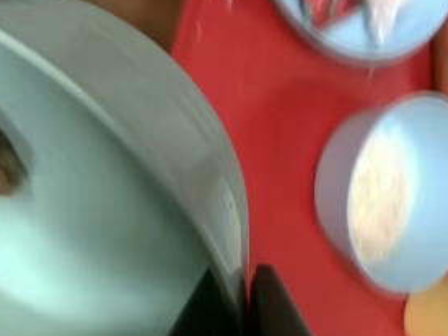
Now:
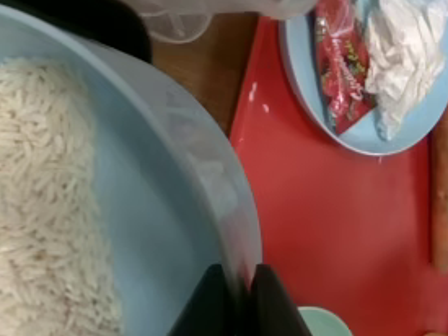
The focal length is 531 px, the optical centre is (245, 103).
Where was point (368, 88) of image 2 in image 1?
out of view
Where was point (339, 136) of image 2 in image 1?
[320, 36]
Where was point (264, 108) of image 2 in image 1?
out of view
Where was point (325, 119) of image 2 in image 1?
[301, 16]
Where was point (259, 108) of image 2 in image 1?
out of view
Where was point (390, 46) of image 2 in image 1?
out of view
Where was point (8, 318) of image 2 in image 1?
out of view
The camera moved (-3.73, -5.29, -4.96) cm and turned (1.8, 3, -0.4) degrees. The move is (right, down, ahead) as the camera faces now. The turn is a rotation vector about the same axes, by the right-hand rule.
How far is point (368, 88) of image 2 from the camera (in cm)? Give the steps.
Match in image 1: out of view, so can't triangulate
Estimated depth ≈ 37.1 cm
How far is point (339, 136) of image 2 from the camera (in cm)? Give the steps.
Match in image 1: (320, 36)
Lens distortion: small
Without the rotation = (320, 36) rotated by (-1.8, -3, 0.4) degrees = (292, 54)
Parallax in y = 54 - 136 = -82 px
Pixels from centre = 54 - 103 = -49 px
Depth = (focal length × move down - pixels from centre × move ahead) / parallax = (531 × (-5.29) - (-49) × (-4.96)) / (-82) = (-2808.99 - 243.04) / (-82) = -3052.03 / (-82) = 37.2 cm
